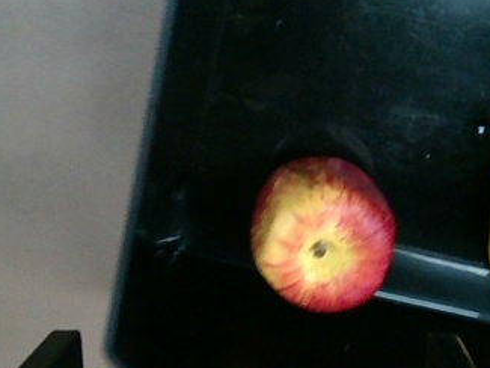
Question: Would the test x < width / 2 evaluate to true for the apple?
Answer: No.

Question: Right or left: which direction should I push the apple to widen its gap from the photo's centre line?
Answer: Right.

